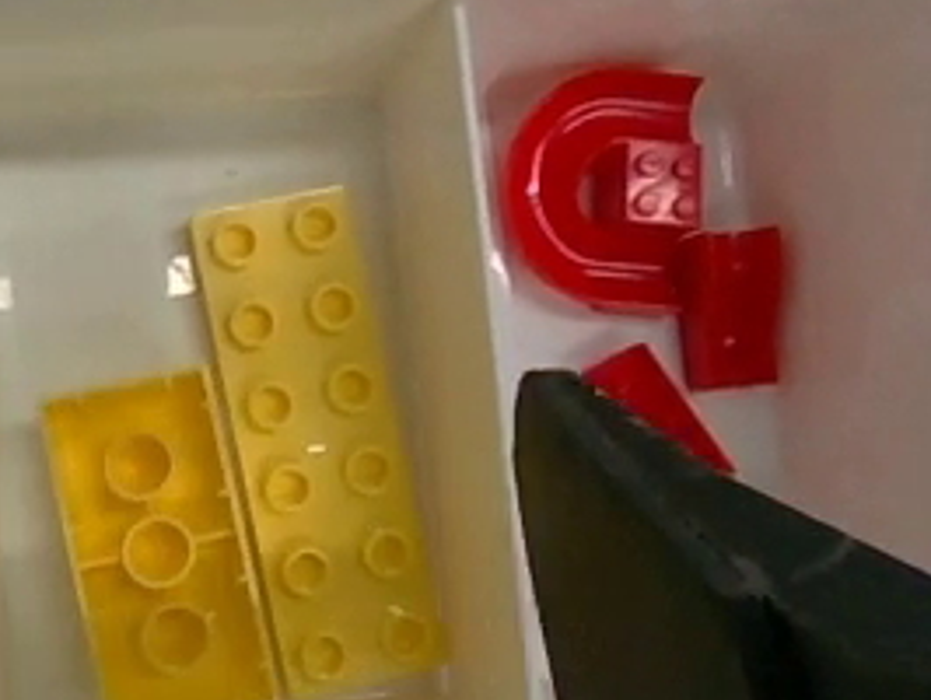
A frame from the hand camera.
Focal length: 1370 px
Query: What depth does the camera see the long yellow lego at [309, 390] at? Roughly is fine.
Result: I'd say 26 centimetres.
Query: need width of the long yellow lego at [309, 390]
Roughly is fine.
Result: About 3 centimetres, judging by the image.
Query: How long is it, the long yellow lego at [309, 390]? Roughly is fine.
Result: Looks like 9 centimetres.
